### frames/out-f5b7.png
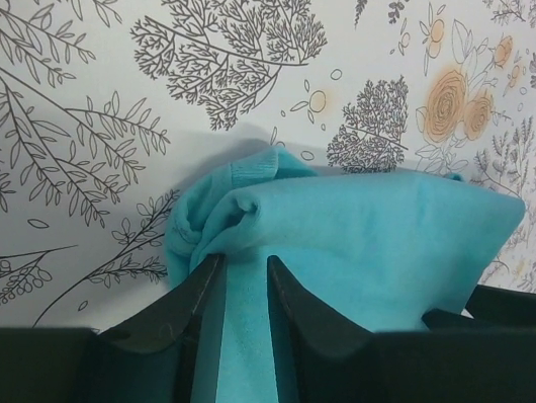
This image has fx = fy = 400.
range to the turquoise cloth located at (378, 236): 7.6 inches
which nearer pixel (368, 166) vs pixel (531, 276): pixel (368, 166)
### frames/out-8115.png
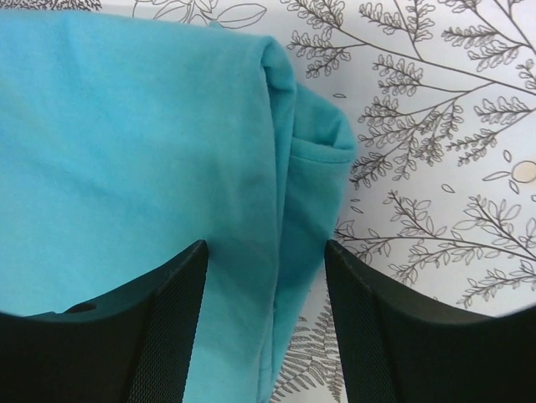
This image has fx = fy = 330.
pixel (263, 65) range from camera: 4.2 inches
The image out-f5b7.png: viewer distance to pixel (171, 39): 4.7 inches
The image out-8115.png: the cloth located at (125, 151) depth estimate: 5.6 inches
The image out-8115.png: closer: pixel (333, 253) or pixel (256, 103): pixel (256, 103)
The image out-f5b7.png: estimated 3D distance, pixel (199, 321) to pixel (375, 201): 4.7 inches
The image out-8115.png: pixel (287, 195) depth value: 5.4 inches
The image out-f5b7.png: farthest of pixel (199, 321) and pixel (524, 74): pixel (524, 74)
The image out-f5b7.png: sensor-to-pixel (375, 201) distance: 7.1 inches
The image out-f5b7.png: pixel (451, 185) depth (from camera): 8.7 inches
